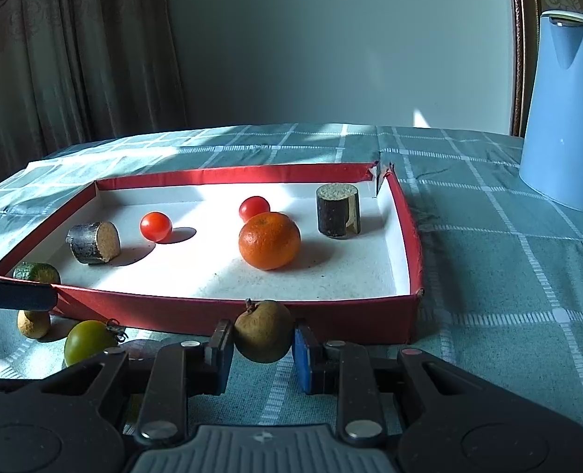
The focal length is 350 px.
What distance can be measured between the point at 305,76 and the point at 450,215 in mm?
931

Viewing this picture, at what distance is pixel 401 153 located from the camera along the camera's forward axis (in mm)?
452

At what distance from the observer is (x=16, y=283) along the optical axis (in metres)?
0.162

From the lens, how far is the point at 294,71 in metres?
1.077

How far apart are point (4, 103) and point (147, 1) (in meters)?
0.690

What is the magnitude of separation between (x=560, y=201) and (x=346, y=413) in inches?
16.11

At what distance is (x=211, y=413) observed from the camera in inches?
5.87

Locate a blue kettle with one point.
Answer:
(569, 116)

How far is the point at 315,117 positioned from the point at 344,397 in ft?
3.771

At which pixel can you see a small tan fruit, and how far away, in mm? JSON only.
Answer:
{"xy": [33, 324], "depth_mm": 181}

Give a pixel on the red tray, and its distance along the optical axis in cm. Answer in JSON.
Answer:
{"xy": [182, 307], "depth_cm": 17.9}

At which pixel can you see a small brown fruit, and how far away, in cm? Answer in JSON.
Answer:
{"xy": [264, 330], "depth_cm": 13.3}

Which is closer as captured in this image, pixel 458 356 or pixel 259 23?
pixel 458 356

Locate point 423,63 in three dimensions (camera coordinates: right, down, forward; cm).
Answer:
(39.9, -51.0, 88.6)

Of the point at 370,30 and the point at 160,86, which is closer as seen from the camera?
the point at 370,30

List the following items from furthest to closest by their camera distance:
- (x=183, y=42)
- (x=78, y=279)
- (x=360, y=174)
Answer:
(x=183, y=42)
(x=360, y=174)
(x=78, y=279)

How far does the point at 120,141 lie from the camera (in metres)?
0.659

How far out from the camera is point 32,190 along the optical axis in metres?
0.461

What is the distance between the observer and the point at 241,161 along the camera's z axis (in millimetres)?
460

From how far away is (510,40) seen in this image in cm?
71.3

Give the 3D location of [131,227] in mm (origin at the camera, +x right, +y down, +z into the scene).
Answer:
(-155, -10, 315)
